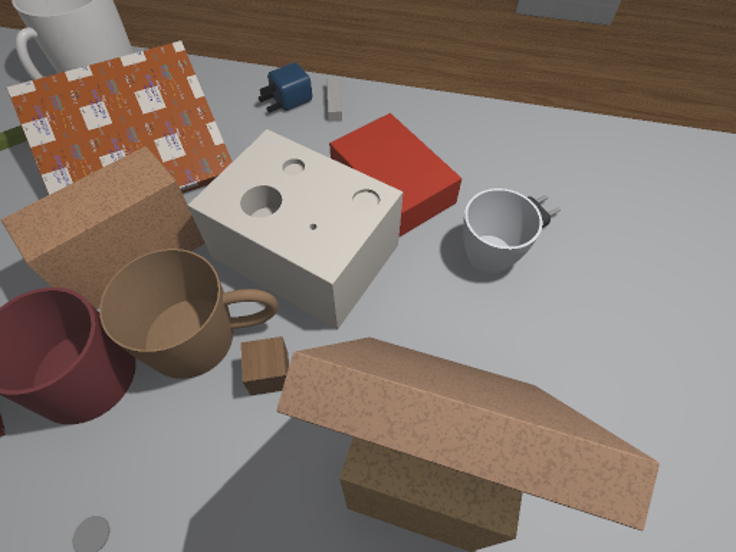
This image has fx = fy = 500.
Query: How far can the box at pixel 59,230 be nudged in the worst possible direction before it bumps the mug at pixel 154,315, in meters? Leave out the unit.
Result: 0.036
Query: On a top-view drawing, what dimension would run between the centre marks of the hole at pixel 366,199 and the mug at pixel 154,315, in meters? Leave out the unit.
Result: 0.181
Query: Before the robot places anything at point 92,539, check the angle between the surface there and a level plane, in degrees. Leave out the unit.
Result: 0
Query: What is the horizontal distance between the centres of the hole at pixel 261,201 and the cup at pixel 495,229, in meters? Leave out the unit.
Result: 0.209
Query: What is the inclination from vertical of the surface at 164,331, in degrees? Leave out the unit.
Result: 90
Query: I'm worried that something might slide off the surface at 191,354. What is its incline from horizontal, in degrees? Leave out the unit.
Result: 85
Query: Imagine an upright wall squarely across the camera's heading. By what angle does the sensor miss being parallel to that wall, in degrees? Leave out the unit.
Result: 58
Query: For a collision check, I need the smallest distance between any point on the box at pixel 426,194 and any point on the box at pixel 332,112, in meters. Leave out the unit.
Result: 0.057
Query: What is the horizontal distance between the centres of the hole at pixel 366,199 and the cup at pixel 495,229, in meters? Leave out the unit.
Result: 0.120
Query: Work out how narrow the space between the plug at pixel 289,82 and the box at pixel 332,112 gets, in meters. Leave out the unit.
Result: 0.018
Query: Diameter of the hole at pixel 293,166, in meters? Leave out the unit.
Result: 0.020
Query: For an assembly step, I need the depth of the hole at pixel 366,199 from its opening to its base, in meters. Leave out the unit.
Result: 0.004
